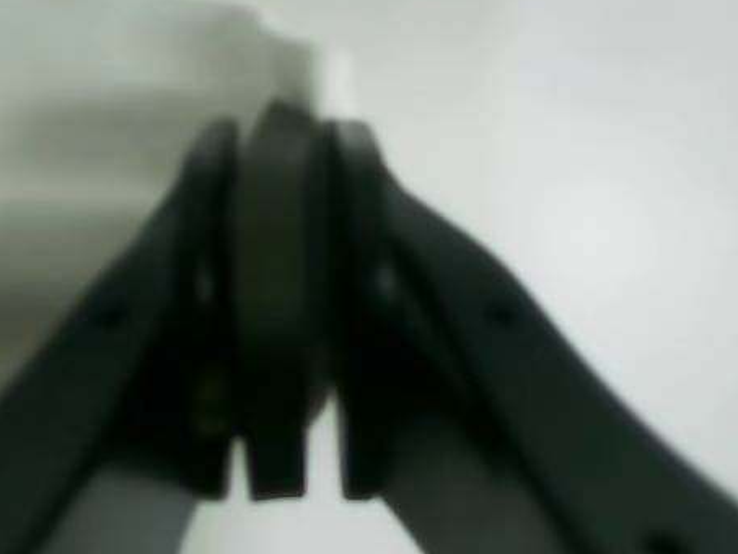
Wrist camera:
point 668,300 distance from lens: 7.5 inches
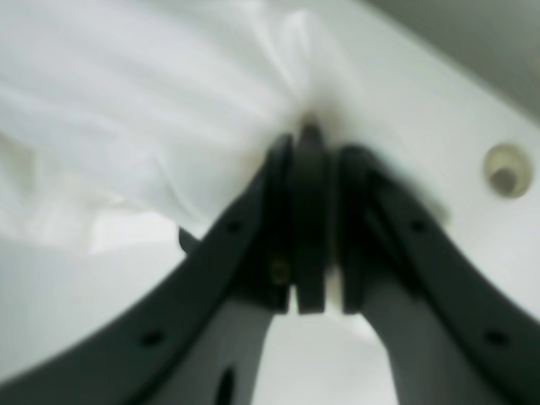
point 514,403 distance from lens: 1.8 inches
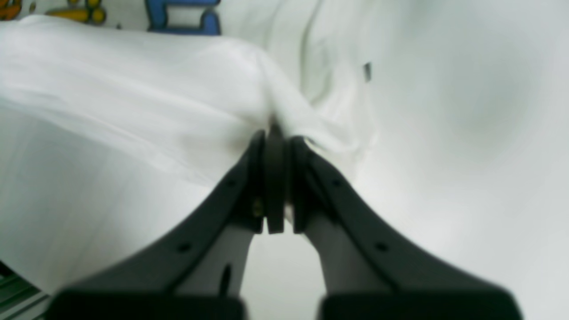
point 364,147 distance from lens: 8.8 inches
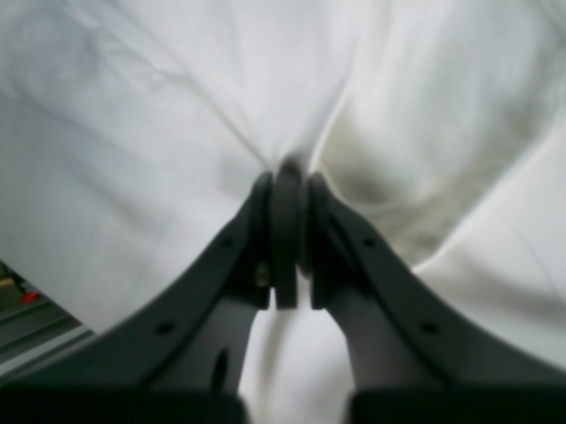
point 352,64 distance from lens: 4.5 inches
